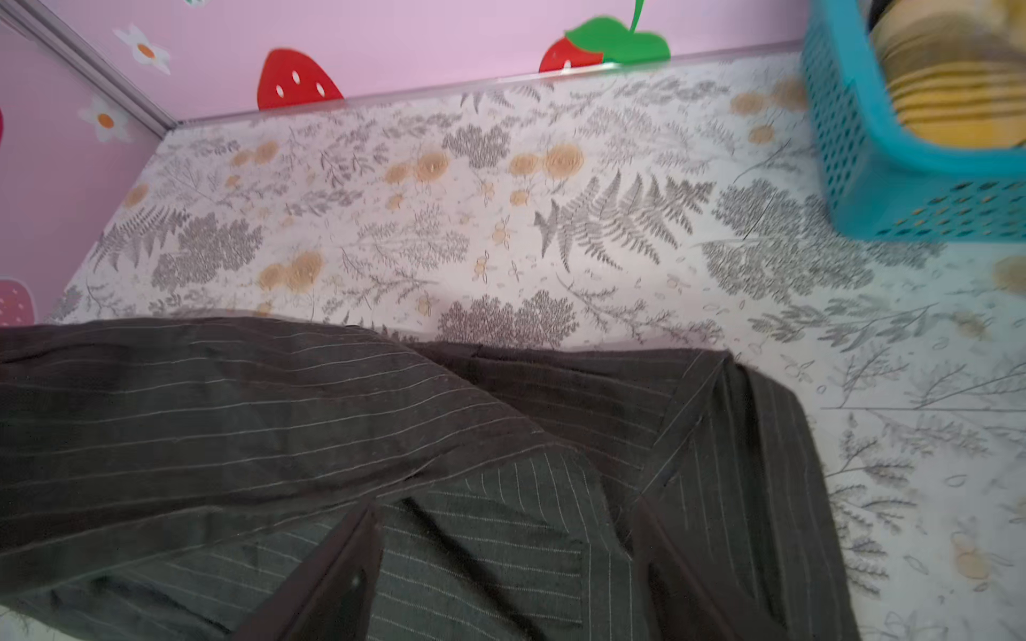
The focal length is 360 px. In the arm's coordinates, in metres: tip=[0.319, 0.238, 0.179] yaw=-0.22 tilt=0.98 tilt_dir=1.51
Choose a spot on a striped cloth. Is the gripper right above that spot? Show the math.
Striped cloth: pixel (197, 442)
Spot straight below the gripper: (558, 516)
Gap right in the image ≈ -0.285 m
Gap up in the image ≈ 0.053 m
Image right, in the arm's axes = (cos(yaw), sin(yaw)) = (cos(-0.22), sin(-0.22)) = (0.976, -0.218)
Image up, in the arm's axes = (-sin(yaw), cos(yaw)) = (0.218, 0.976)
Move = gap right × image right + gap up × image up = -0.285 × (0.976, -0.218) + 0.053 × (0.218, 0.976) = (-0.267, 0.114) m
Goal = tip + move = (0.319, 0.238) + (-0.267, 0.114) = (0.052, 0.352) m
Distance to move = √((-0.267)² + 0.114²) = 0.290 m
Lined up (within 0.02 m)? 0.290 ≥ 0.02, so no
